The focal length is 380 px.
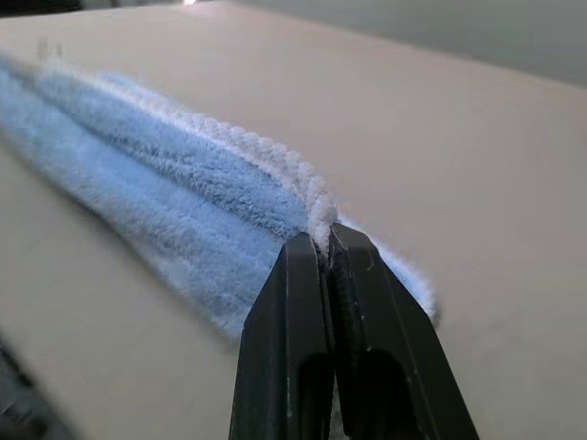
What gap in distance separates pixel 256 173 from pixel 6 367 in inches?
5.28

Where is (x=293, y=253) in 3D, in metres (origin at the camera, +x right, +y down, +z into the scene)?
(0.000, 0.007, 0.078)

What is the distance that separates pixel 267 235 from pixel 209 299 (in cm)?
3.4

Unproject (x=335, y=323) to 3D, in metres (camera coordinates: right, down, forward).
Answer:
(0.008, 0.020, 0.073)

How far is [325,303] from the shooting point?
68 mm

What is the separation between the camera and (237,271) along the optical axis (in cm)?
11.8

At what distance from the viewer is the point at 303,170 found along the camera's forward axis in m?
0.103

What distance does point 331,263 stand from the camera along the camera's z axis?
8.2 centimetres

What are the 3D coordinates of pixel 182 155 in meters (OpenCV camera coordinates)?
(-0.040, -0.023, 0.135)

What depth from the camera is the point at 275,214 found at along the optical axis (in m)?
0.107

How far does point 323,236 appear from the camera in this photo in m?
0.090

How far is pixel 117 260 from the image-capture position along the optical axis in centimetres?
16.6

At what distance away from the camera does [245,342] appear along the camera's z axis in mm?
65

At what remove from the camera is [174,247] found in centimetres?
13.4
